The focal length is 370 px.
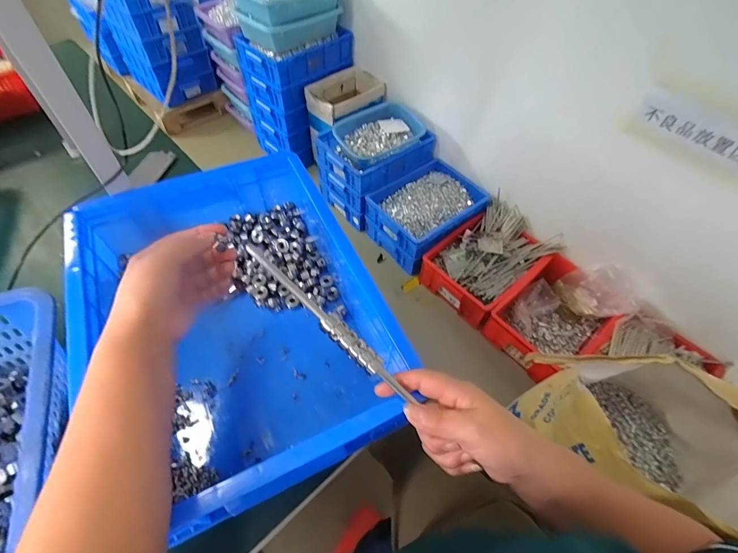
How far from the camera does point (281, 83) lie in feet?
5.090

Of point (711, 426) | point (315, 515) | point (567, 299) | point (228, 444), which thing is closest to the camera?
point (228, 444)

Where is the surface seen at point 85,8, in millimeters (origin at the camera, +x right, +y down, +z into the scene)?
(-1472, -1392, 1941)

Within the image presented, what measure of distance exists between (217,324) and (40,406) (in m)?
0.192

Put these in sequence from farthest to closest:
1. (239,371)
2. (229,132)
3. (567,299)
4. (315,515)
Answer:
(229,132)
(567,299)
(315,515)
(239,371)

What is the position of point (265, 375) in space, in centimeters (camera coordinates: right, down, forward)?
(-12.8, 12.2, 46.1)

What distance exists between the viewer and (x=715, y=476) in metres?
0.829

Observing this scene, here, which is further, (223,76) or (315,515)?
(223,76)

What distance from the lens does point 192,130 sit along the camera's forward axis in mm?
2104

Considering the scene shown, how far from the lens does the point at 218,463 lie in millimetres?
402

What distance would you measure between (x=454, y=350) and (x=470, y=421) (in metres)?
1.138

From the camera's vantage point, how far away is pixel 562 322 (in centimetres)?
138.9

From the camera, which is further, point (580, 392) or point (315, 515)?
point (315, 515)

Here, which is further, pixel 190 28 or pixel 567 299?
pixel 190 28

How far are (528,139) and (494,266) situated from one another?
0.466 m

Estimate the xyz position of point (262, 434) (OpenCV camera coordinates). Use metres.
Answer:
(-0.119, 0.178, 0.420)

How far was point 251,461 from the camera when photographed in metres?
0.402

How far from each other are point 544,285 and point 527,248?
0.158m

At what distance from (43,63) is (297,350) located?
0.395 m

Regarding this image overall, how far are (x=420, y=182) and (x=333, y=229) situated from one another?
123.9 cm

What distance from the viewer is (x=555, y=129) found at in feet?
3.965

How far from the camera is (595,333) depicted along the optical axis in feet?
4.467

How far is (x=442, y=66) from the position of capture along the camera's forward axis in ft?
4.832
